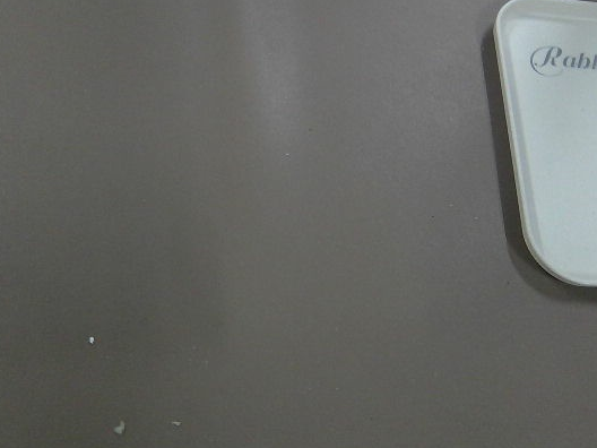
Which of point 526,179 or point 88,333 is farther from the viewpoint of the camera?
point 526,179

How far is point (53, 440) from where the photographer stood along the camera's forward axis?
26.9cm

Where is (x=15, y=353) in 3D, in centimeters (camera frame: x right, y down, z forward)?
(-15.1, 6.9, 28.2)

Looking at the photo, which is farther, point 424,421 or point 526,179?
point 526,179

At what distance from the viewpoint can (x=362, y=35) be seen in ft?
1.254

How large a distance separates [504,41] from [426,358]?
243 mm

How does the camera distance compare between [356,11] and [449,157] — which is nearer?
[449,157]

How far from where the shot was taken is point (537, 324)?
315mm

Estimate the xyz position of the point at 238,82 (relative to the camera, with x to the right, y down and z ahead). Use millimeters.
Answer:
(-41, -97, 358)

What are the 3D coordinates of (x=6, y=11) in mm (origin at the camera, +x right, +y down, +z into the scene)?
(-203, -148, 361)

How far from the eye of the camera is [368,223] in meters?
0.328

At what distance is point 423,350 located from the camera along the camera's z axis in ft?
0.994

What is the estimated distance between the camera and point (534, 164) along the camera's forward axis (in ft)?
1.159

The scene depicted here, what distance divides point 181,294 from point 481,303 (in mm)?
177

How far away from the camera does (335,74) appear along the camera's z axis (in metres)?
0.367

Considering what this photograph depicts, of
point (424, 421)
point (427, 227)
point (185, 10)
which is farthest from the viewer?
point (185, 10)

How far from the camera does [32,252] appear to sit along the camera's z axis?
30.3 centimetres

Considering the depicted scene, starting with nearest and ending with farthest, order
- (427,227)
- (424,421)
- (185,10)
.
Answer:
(424,421) < (427,227) < (185,10)

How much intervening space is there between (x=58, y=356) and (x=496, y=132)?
30.8cm

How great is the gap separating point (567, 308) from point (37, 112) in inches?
13.87

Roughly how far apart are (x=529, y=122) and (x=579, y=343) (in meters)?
0.151

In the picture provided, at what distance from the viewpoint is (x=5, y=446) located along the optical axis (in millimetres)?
266

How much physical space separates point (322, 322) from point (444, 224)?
0.101m
